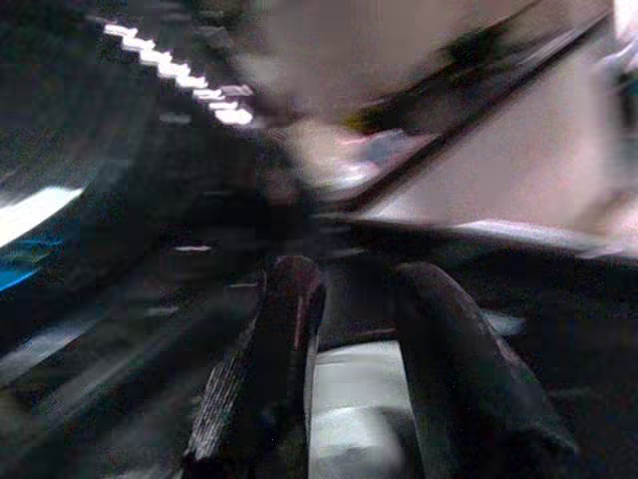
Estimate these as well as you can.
sensor-to-surface at 500,59 distance: 120.8 cm
greater camera distance (the surface at 530,56, the surface at 284,374): the surface at 530,56
the surface at 233,391 range from camera: 6.2 cm
